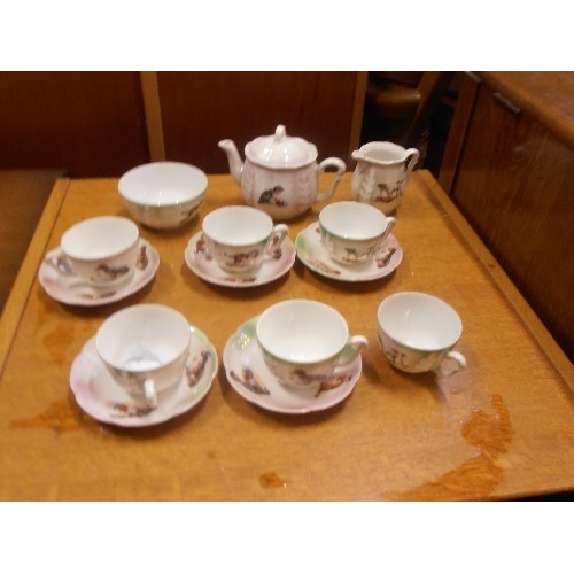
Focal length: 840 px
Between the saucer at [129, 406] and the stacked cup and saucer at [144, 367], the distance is 3 cm.
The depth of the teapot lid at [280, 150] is 82 cm.
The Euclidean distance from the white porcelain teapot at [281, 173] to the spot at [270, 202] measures 4 cm.
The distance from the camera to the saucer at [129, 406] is 65 cm.
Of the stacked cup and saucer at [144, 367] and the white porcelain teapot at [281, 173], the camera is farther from the white porcelain teapot.
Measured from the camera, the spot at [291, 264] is 79 cm away.
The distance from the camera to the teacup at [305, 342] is 71 cm.
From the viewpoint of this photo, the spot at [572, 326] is 78 cm away.
